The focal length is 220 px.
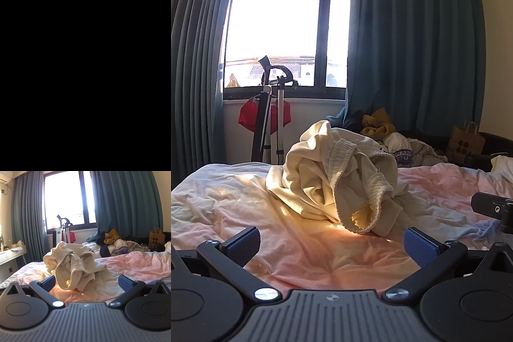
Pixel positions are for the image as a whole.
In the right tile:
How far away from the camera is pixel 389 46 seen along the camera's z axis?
1537 mm

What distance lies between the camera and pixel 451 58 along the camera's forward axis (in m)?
1.622

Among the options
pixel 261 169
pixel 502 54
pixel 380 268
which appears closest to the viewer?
pixel 380 268

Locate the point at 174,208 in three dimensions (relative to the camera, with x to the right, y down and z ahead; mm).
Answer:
(-384, 84, 399)

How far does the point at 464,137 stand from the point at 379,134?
794mm

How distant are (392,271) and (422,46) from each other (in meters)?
1.832

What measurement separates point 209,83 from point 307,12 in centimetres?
103.2

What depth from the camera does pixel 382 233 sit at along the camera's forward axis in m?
0.430

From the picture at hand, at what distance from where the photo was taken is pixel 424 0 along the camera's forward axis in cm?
143.2

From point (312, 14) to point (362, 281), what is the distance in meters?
2.008

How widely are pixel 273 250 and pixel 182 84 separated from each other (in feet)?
5.740

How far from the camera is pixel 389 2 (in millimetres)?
1428

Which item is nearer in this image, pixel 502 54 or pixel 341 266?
pixel 341 266

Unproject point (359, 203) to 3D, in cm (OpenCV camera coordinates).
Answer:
(3.5, 6.5, 44.1)

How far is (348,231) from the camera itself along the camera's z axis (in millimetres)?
437

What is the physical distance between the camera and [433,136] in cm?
180.1

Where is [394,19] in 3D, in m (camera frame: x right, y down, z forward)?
(0.431, -1.221, 1.462)

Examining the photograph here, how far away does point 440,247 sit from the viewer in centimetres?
9.8

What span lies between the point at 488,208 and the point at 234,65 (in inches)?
78.16

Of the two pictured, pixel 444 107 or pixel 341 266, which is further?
pixel 444 107

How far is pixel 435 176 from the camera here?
697 mm

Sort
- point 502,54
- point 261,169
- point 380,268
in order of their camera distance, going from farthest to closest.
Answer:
point 502,54
point 261,169
point 380,268

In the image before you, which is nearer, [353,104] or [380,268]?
[380,268]
